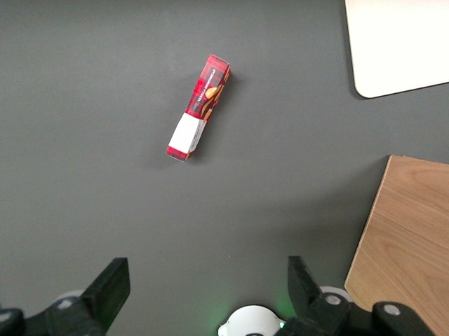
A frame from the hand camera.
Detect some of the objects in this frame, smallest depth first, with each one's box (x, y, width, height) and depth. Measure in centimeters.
1. red snack box: [166, 55, 64, 106]; 51.6 cm
2. white plastic device: [345, 0, 104, 98]; 57.8 cm

